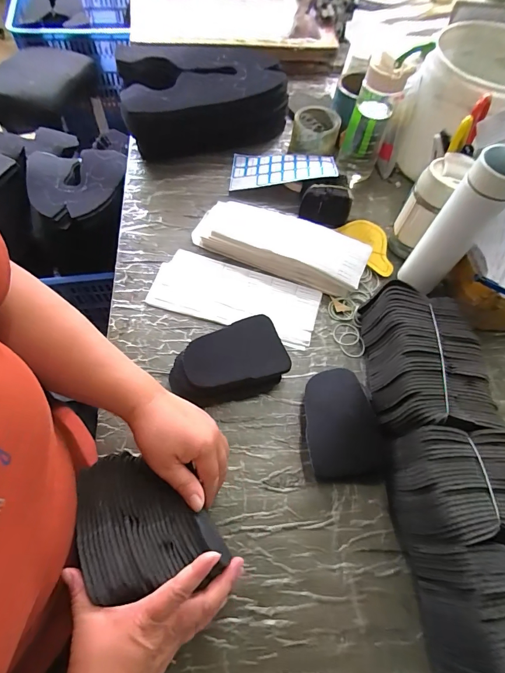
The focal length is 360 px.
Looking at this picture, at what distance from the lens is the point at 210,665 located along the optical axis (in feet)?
1.16

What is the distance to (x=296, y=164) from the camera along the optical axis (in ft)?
2.26

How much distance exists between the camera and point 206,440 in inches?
13.88

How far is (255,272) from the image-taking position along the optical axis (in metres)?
0.60

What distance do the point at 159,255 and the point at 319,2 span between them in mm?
773

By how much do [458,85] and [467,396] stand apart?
0.48 metres

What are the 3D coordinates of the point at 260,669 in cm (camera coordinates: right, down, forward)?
(0.8, 34.5, 35.6)

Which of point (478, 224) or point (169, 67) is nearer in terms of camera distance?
point (478, 224)

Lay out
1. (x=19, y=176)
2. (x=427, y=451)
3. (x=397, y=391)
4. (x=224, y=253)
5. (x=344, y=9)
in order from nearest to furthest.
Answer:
(x=427, y=451)
(x=397, y=391)
(x=224, y=253)
(x=19, y=176)
(x=344, y=9)

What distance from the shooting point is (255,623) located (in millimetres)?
374

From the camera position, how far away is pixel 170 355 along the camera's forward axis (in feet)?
1.70

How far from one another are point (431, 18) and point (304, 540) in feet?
4.42

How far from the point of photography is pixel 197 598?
0.31m

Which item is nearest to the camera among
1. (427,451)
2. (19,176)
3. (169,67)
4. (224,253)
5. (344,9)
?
(427,451)

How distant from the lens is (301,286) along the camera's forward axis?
1.966 ft

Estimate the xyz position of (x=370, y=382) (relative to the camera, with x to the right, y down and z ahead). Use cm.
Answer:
(16.7, 6.8, 51.1)

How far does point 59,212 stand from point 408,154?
0.71 m

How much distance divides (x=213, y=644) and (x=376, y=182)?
78.5cm

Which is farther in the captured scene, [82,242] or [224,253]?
[82,242]

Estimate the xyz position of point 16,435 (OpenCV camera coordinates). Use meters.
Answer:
(-0.149, 0.063, 0.218)

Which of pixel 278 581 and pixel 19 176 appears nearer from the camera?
pixel 278 581

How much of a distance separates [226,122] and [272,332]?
16.94 inches

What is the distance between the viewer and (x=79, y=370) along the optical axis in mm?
353
